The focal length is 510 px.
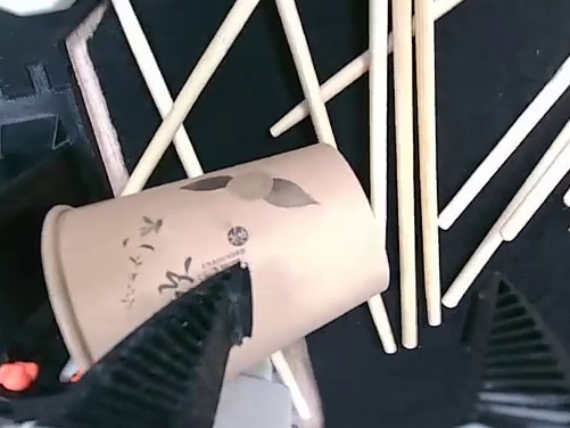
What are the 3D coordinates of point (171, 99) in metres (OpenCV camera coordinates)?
(-0.039, -0.039, 0.176)

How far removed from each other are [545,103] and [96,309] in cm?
15.4

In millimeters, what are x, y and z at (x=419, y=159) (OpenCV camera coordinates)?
(48, -19, 181)

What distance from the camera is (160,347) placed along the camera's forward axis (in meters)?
0.101

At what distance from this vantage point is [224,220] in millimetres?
140

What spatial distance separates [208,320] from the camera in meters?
0.112

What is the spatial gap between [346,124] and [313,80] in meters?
0.020

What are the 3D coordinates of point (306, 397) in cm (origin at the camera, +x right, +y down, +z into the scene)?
(1.0, 8.3, 23.0)

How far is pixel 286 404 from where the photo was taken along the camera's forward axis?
0.688ft

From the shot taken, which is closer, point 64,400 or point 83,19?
point 64,400

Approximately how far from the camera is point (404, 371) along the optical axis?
222 mm

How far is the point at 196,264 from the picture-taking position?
136 millimetres

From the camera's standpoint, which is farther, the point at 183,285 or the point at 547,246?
the point at 547,246

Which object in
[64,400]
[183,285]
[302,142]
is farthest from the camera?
[302,142]

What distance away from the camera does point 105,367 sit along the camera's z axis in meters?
0.094

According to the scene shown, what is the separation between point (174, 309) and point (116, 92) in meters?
0.097

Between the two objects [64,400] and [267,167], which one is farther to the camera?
[267,167]

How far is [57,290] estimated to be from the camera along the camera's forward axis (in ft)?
0.432

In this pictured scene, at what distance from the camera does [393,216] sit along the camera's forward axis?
0.631ft

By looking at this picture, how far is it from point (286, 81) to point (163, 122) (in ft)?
0.144

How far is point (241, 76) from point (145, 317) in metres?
0.086

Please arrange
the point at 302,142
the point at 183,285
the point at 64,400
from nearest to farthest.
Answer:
the point at 64,400, the point at 183,285, the point at 302,142
